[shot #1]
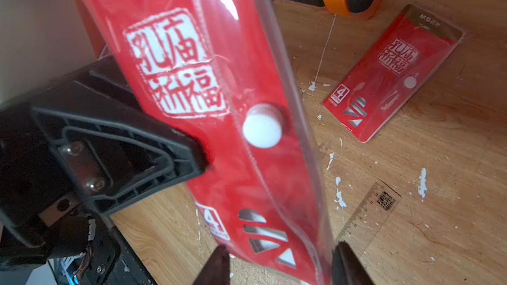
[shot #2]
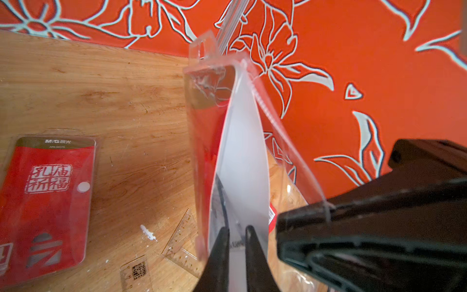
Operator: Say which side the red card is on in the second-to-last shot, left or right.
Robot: right
